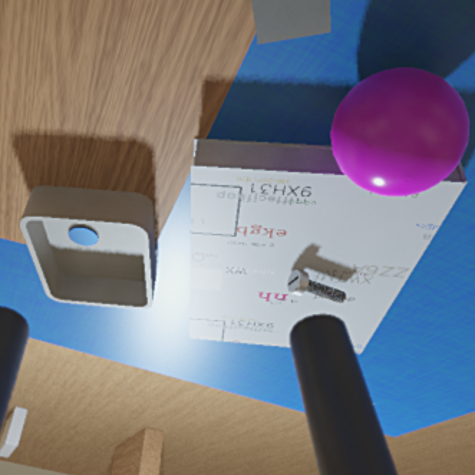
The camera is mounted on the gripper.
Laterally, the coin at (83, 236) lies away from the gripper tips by 7.0 cm to the left.
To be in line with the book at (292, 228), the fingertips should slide 8.5 cm to the right.
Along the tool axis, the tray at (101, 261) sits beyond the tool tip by 29.1 cm.
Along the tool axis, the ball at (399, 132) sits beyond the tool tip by 16.3 cm.
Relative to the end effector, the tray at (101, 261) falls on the left.
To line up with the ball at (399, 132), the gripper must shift right.
